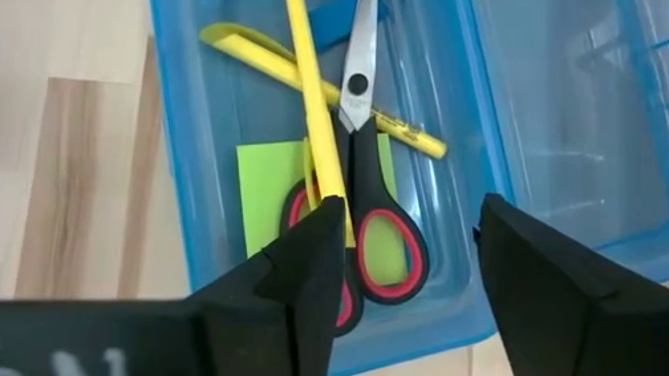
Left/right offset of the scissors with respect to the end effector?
left by 0.9 cm
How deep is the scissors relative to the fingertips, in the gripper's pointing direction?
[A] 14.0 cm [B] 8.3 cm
B
